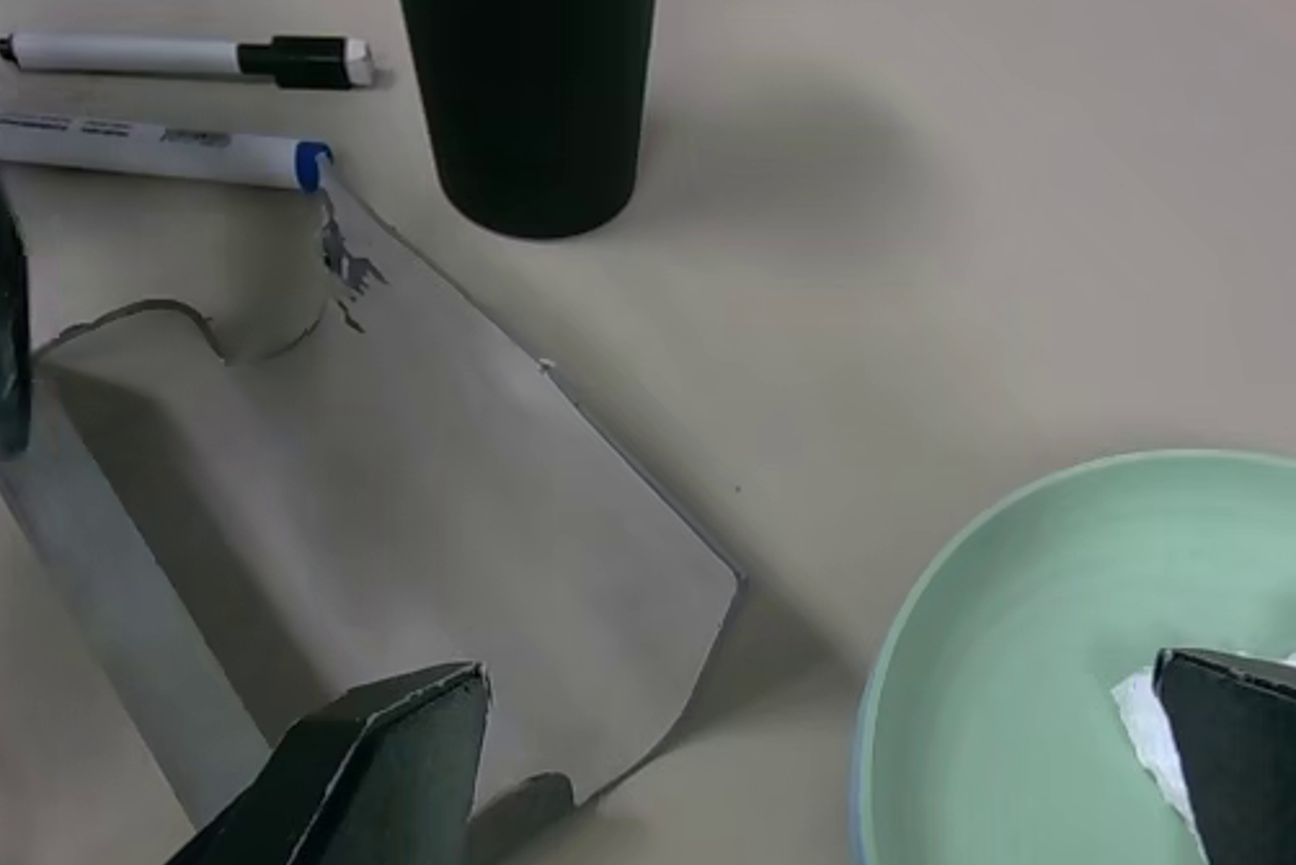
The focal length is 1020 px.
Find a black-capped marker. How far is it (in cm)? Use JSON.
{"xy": [184, 60], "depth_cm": 30.2}
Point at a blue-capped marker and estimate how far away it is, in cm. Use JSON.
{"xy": [145, 151], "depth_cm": 27.2}
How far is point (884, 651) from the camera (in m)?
0.196
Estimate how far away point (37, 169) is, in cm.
27.8
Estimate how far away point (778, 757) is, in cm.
20.9
